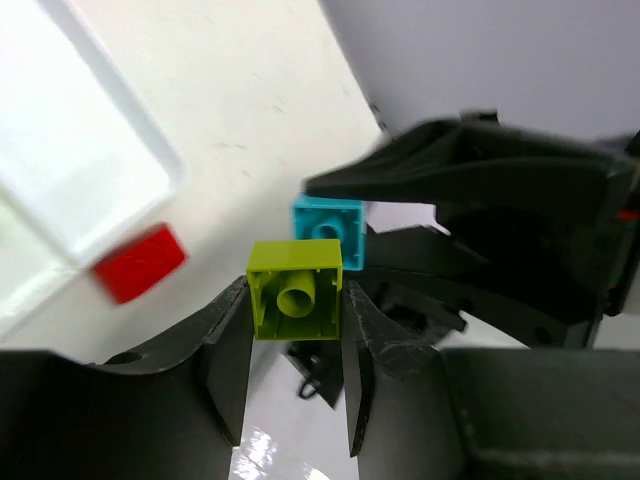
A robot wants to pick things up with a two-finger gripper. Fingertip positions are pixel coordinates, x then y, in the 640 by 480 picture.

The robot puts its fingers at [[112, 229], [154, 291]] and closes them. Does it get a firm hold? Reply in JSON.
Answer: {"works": true}

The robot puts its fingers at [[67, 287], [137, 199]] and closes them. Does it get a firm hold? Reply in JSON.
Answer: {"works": false, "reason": "slips"}

